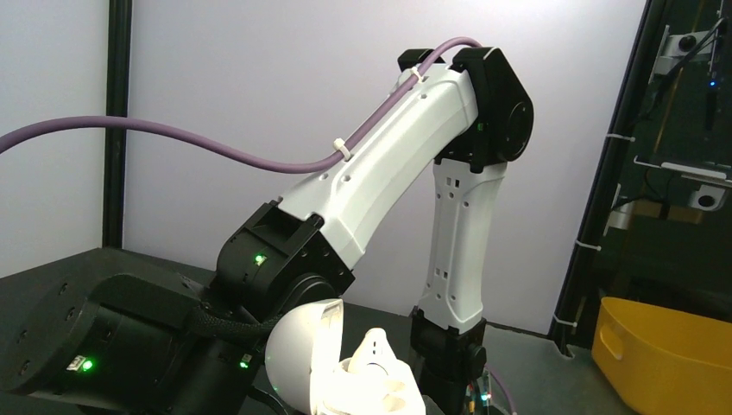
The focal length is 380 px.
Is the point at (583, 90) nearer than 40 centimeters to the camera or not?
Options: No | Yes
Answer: No
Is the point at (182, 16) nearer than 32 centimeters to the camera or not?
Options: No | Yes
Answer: No
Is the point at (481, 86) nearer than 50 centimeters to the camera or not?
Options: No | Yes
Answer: Yes
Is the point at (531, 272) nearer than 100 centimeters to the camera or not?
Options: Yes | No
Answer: Yes
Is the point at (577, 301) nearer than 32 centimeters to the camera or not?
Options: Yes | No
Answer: No
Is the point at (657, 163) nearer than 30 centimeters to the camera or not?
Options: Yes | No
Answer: No
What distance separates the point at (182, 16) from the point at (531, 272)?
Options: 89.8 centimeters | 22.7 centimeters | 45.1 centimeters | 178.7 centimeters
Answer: 89.8 centimeters
